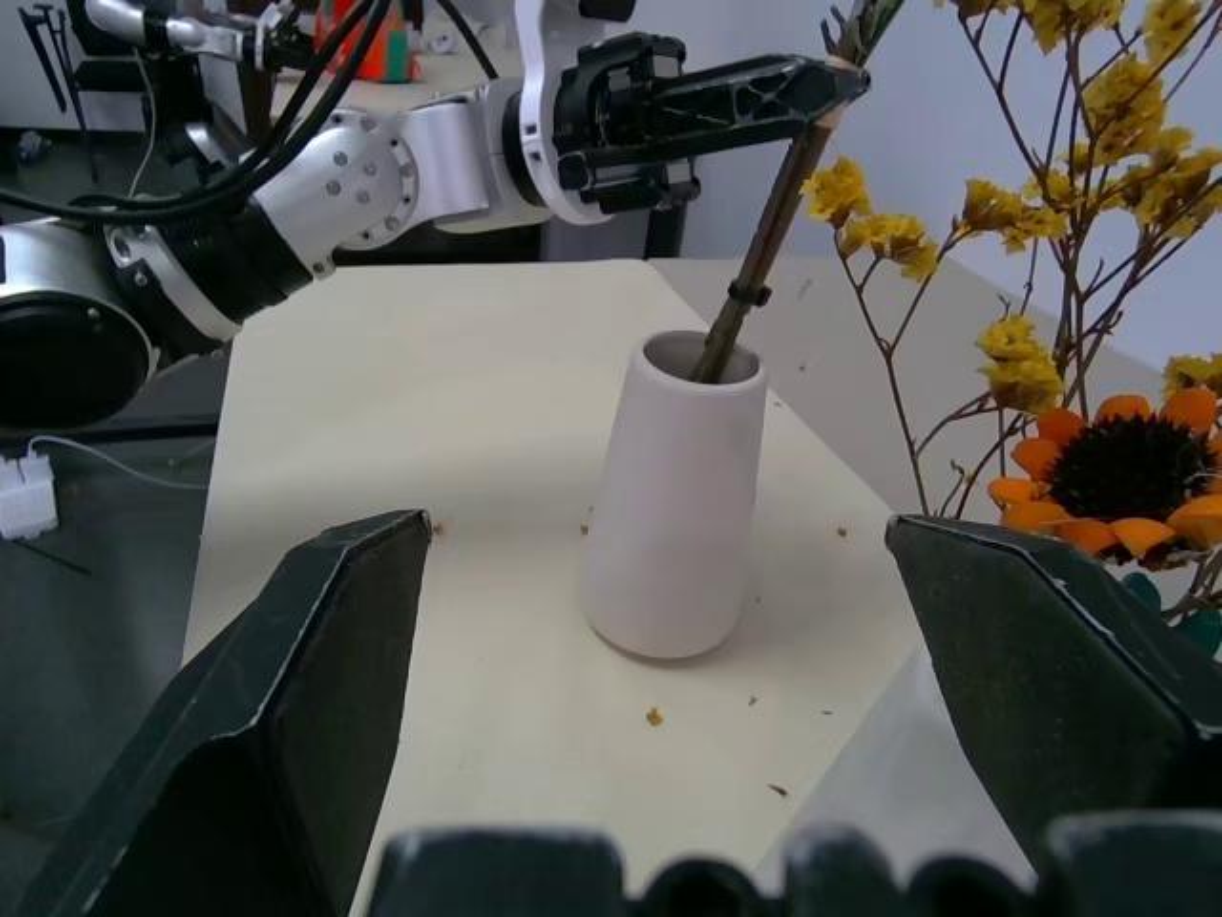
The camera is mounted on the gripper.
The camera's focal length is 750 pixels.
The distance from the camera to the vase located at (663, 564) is 32 cm.
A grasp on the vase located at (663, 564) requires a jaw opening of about 7 cm.
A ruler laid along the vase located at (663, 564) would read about 15 cm.
